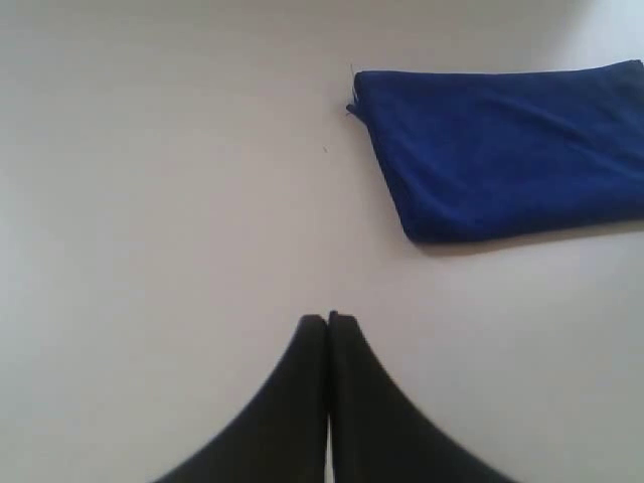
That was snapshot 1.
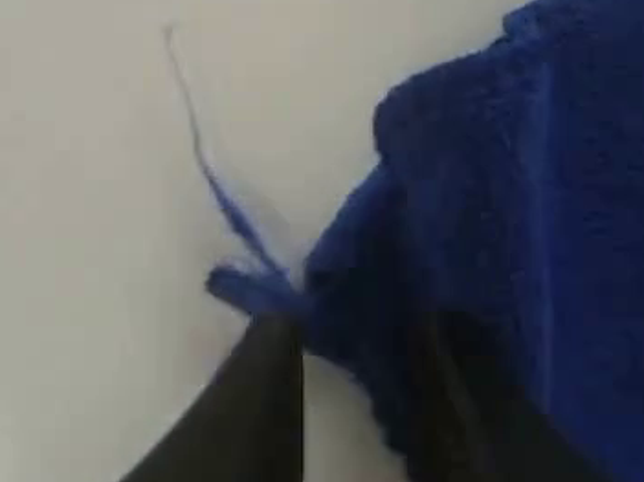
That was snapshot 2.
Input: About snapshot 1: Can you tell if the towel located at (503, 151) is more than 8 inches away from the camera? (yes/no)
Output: Yes.
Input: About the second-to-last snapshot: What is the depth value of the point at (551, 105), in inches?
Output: 17.4 inches or so.
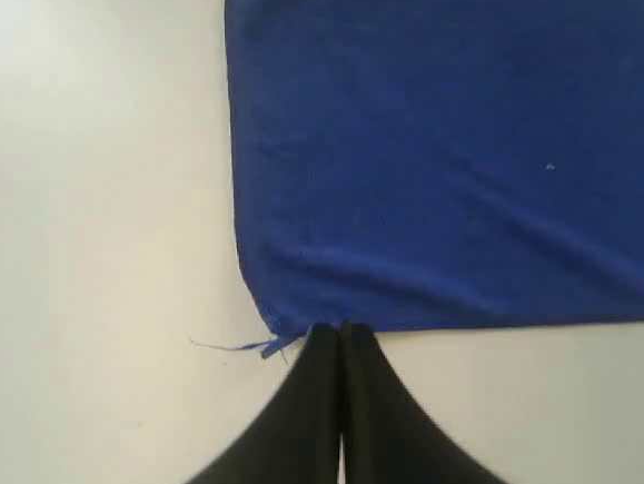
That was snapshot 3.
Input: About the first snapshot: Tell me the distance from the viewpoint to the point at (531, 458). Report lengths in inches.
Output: 10.3 inches.
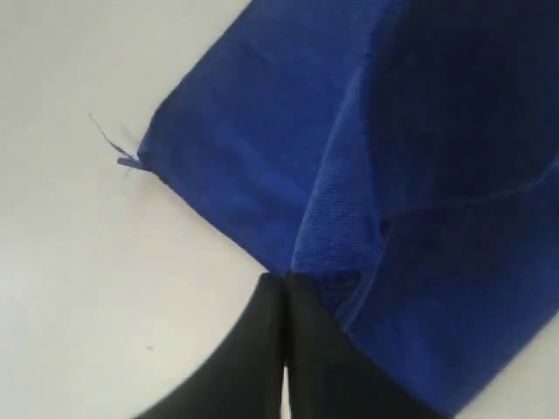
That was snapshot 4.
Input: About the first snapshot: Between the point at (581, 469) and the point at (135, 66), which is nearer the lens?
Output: Should be the point at (581, 469).
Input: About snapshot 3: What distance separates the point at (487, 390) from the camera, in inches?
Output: Approximately 12.8 inches.
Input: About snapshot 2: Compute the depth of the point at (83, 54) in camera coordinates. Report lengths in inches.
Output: 6.4 inches.
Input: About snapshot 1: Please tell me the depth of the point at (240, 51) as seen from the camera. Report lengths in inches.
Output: The camera is 18.0 inches from the point at (240, 51).
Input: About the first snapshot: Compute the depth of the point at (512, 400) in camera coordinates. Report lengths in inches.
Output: Around 11.0 inches.
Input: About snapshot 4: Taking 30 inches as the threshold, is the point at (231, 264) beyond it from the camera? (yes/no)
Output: No.
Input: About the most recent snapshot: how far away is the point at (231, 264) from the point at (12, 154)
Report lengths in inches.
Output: approx 7.8 inches
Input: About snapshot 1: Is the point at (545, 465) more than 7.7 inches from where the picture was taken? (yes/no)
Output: Yes.
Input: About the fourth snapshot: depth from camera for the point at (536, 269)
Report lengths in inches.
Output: 12.1 inches from the camera.
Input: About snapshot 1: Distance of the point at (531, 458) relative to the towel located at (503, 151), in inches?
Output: I get 8.9 inches.
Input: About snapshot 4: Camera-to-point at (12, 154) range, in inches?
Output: The depth is 13.7 inches.
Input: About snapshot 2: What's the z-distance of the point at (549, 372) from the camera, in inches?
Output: 5.6 inches.
